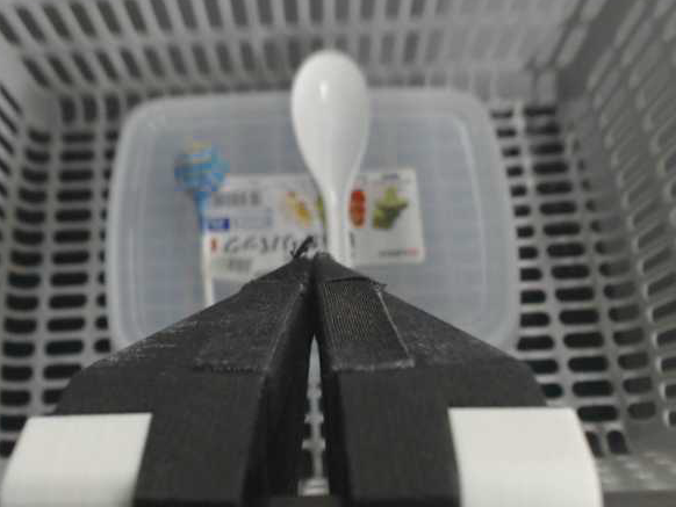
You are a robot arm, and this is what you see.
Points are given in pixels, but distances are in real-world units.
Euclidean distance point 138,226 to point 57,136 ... 16.0cm
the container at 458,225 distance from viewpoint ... 38.9cm
